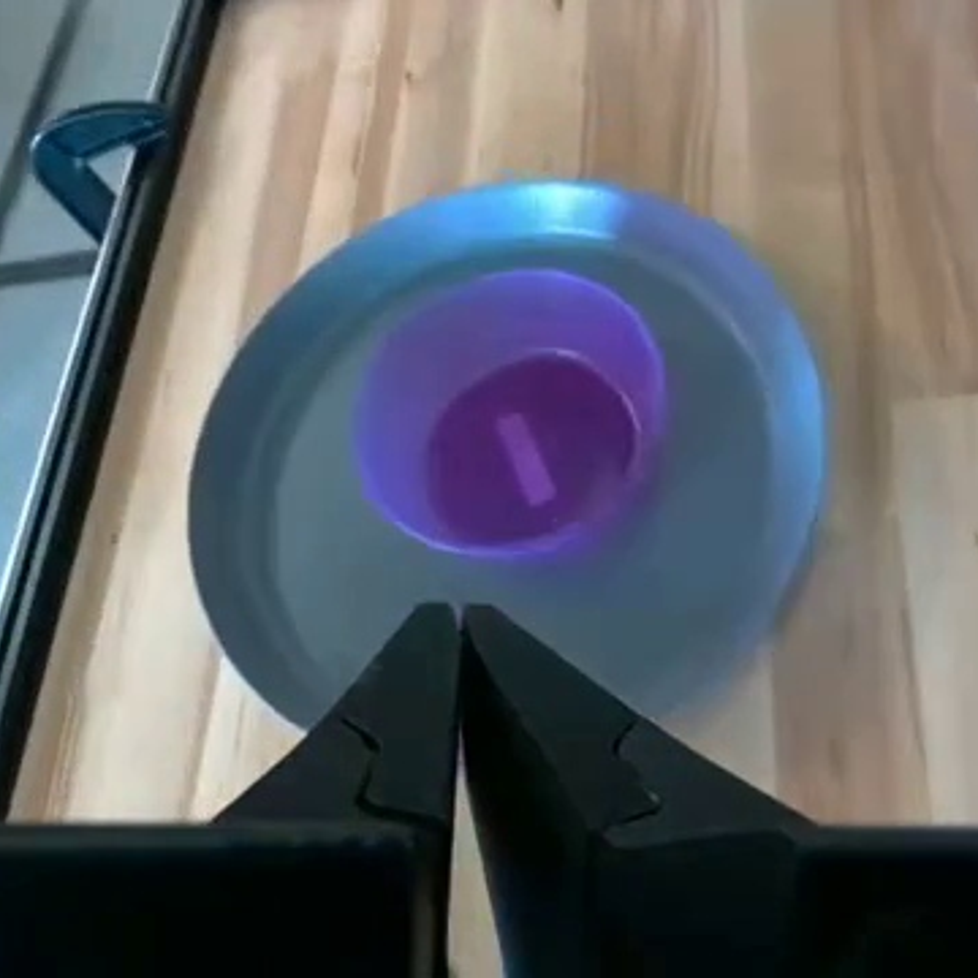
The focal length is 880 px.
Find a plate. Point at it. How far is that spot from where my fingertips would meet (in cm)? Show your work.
Where the fingertips would meet: pixel (471, 650), depth ~ 11.0 cm
Plate: pixel (650, 607), depth ~ 32.5 cm
Forward = object depth - fingertip depth = 32.5 - 11.0 = 21.5 cm
Right of the fingertips ~ 8.6 cm
Down from the fingertips ~ 2.2 cm
Straight-line distance = sqrt(forward**2 + right**2 + down**2) = sqrt(21.5**2 + 8.6**2 + 2.2**2) = 23.3 cm
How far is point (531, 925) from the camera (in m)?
0.075
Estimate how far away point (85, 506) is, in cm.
45.1
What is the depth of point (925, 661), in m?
0.288
